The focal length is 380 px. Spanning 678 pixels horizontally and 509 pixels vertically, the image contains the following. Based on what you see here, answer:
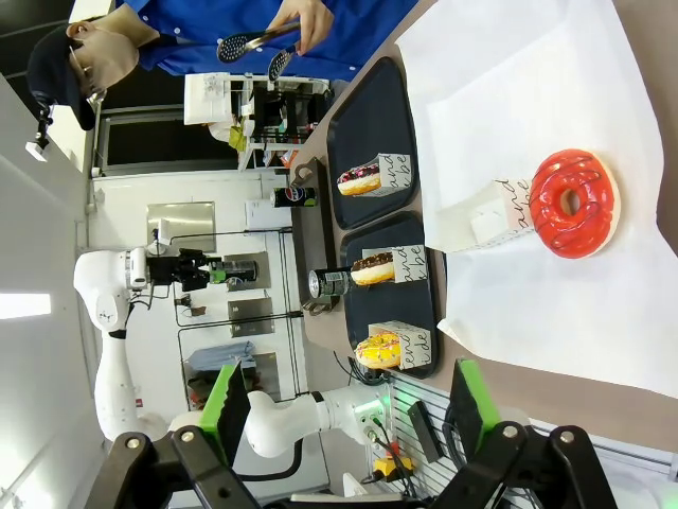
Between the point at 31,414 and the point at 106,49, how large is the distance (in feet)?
10.050

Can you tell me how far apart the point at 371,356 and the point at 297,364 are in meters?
4.509

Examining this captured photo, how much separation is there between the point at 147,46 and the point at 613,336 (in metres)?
0.848

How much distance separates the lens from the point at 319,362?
14.282 ft

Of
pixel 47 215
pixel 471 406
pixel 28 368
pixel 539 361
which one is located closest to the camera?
pixel 471 406

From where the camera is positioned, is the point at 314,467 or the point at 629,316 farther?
the point at 314,467

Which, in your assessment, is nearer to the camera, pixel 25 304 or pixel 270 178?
pixel 25 304

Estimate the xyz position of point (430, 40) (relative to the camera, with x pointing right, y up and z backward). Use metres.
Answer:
(0.124, 0.303, -0.455)

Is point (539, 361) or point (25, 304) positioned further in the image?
point (25, 304)

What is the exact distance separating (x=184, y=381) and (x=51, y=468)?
2036 millimetres

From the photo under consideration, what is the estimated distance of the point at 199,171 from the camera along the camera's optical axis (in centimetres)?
426.7

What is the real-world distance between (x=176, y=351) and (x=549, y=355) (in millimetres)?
4327

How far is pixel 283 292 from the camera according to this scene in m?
4.838

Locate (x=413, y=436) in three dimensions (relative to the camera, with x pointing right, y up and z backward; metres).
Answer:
(0.190, -0.448, -0.905)

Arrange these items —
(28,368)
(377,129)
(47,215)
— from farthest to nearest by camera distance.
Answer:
(47,215)
(28,368)
(377,129)

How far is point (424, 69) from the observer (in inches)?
18.87

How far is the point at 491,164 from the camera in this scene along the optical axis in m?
0.405

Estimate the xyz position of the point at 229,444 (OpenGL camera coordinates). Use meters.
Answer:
(-0.035, -0.058, -0.108)

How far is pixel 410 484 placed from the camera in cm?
88.7

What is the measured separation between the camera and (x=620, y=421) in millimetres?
267

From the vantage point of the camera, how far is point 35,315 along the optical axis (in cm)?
252.7

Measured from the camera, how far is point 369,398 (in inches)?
40.98

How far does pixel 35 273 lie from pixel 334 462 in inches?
138.40
